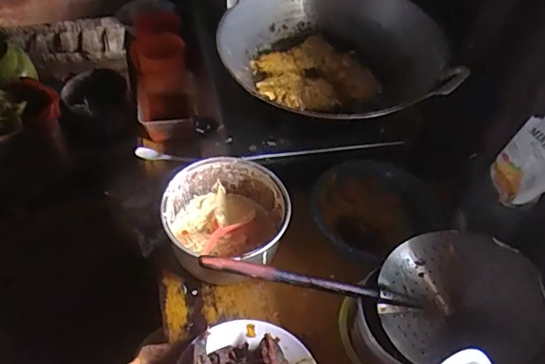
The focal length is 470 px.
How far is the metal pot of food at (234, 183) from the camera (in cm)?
80.8
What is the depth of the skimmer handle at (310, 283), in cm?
65.8
